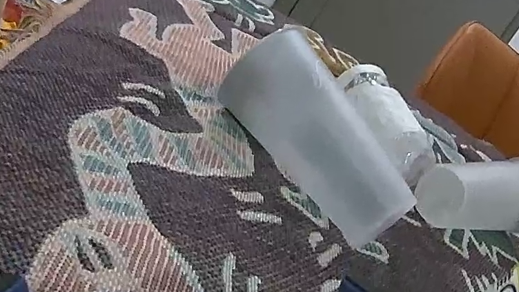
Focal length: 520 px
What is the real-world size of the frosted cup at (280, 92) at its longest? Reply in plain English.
The estimate for the length of the frosted cup at (280, 92) is 15.0 cm.

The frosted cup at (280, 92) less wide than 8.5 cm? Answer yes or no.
yes

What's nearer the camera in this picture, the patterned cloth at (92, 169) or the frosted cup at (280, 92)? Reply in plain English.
Of the two, the patterned cloth at (92, 169) and the frosted cup at (280, 92), the one nearest the camera is the patterned cloth.

